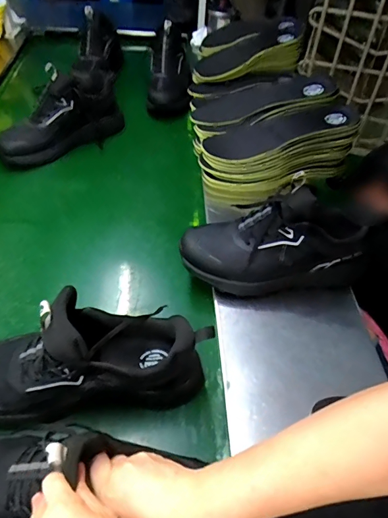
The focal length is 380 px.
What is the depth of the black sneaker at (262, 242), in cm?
60.7
